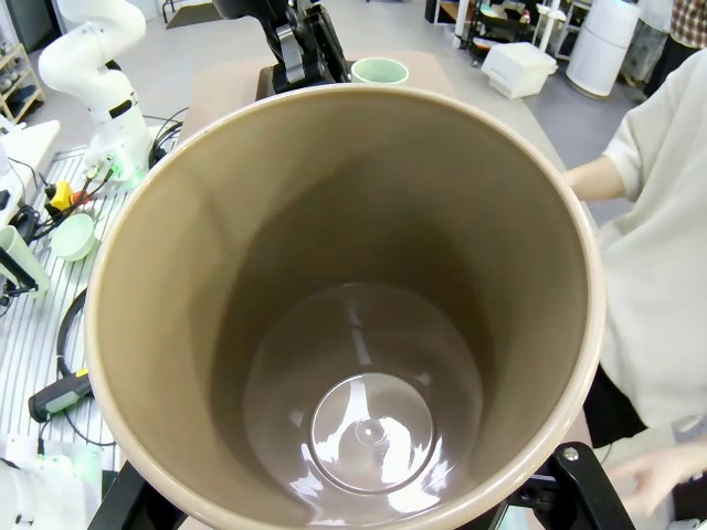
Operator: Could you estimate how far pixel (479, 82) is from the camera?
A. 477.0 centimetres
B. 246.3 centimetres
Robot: B
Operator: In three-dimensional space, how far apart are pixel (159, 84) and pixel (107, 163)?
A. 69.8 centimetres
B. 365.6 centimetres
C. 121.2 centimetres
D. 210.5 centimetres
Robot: D
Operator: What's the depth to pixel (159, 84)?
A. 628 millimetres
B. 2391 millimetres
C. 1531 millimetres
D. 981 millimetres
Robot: B
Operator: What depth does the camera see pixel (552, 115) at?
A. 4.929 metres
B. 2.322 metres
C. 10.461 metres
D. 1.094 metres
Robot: B
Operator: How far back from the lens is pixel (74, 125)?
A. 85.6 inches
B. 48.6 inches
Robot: A
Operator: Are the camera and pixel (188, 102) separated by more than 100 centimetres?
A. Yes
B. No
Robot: A
